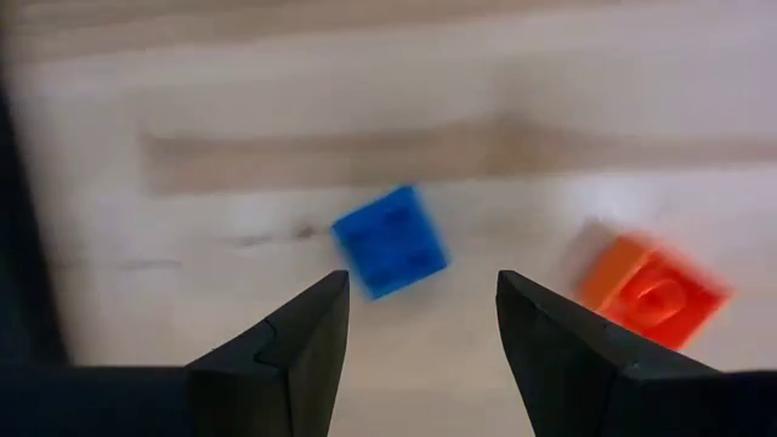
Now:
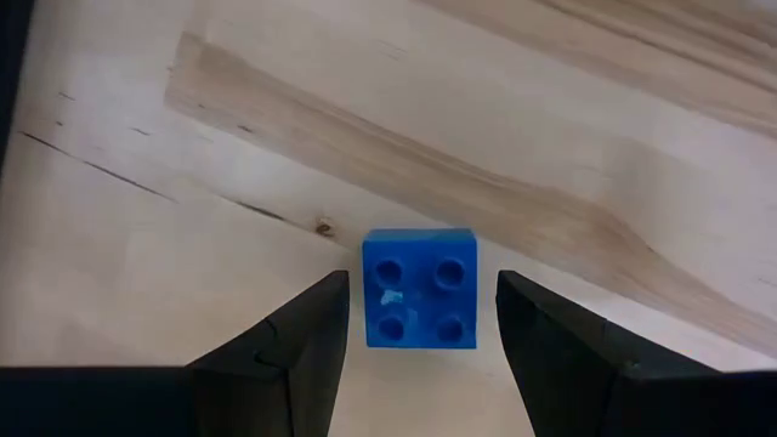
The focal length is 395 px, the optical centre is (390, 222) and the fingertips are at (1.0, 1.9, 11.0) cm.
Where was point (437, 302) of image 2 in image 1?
[400, 242]
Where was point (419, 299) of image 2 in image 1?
[389, 250]
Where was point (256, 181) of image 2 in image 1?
[243, 220]
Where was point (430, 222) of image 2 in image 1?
[378, 192]
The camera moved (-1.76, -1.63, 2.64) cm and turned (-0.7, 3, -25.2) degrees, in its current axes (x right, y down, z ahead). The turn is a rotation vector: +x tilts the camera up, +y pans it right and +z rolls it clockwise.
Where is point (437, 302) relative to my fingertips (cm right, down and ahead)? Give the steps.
Same point in image 1: (400, 242)
Lens distortion: small
With the camera's turn undone = (400, 242) rotated by (0.7, -3, 25.2) degrees = (372, 235)
Disparity in y = 235 − 302 = -67 px
Pixels from centre = 235 − 222 = 13 px
Depth = (focal length × move down − pixels from centre × move ahead) / disparity = (395 × (-1.63) − 13 × 2.64) / (-67) = (-643.85 − 34.32) / (-67) = -678.17 / (-67) = 10.1 cm
Right of the camera = (x − centre x) × depth / focal length = (437 − 390) × 10.1 / 395 = 1.2 cm
Down from the camera = (y − centre y) × depth / focal length = (302 − 222) × 10.1 / 395 = 2.0 cm
Offset = (right, down, depth) − fingertips = (1.2, 2.0, 10.1) − (1.0, 1.9, 11.0) = (0.2, 0.1, -0.9) cm
If I closed now, would that point be between the fingertips? yes
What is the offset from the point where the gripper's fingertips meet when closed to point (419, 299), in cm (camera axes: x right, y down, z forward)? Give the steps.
Same point in image 1: (389, 250)
Lens distortion: small
With the camera's turn undone = (389, 250) rotated by (0.7, -3, 25.2) degrees = (358, 238)
Disparity in x = 358 − 419 = -61 px
Pixels from centre = 358 − 390 = -32 px
Depth = (focal length × move right − pixels from centre × move ahead) / disparity = (395 × (-1.76) − (-32) × 2.64) / (-61) = (-695.2 − (-84.48)) / (-61) = -610.72 / (-61) = 10.0 cm
Right of the camera = (x − centre x) × depth / focal length = (419 − 390) × 10.0 / 395 = 0.7 cm
Down from the camera = (y − centre y) × depth / focal length = (299 − 222) × 10.0 / 395 = 1.9 cm
Offset = (right, down, depth) − fingertips = (0.7, 1.9, 10.0) − (1.0, 1.9, 11.0) = (-0.3, 0.0, -1.0) cm
If I closed now, would that point be between the fingertips? yes
